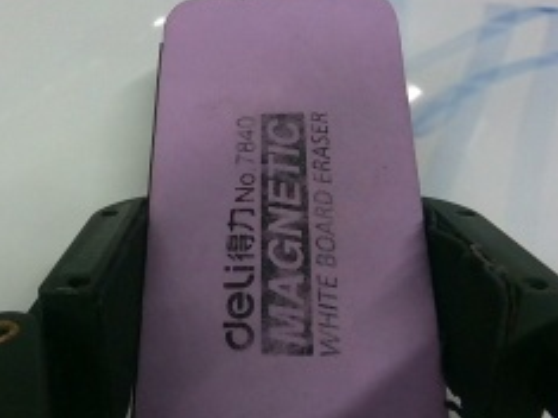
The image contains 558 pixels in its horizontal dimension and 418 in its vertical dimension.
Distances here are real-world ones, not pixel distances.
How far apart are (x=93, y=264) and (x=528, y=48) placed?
0.128 metres

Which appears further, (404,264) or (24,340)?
(404,264)

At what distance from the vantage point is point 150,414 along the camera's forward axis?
0.247 ft

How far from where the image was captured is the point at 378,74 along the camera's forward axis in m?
0.099

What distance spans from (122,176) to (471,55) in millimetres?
98

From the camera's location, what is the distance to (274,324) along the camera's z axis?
0.080m

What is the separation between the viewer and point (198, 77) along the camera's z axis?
0.097 m

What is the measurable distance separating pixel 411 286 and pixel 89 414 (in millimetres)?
53

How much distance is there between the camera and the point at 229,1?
0.104m

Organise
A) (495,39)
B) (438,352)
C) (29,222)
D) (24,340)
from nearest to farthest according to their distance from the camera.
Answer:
(24,340) → (438,352) → (29,222) → (495,39)

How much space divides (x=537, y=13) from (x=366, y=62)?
0.253 feet

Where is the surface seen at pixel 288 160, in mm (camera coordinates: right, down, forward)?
(1, -8, 91)

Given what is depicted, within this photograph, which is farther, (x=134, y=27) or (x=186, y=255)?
(x=134, y=27)

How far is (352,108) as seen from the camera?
96 millimetres

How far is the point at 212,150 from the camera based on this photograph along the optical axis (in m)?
0.091

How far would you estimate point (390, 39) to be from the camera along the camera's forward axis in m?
0.103

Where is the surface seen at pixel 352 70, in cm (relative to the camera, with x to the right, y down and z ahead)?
(1.3, -2.6, 9.9)

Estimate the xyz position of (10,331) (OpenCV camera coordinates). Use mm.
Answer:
(-34, 16, 62)

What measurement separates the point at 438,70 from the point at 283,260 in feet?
0.275

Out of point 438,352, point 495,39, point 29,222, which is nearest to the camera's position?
point 438,352

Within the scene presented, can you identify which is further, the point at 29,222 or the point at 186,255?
the point at 29,222

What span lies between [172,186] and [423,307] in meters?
0.046

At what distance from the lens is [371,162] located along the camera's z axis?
92 mm
